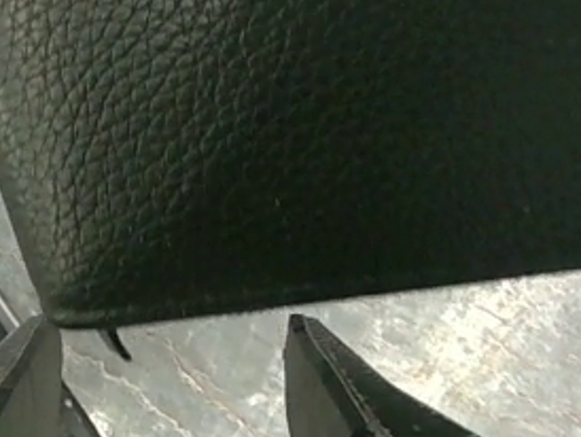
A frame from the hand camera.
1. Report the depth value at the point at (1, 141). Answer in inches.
Around 4.5 inches.
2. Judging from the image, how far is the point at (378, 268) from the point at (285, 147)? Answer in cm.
It's about 2.1 centimeters.
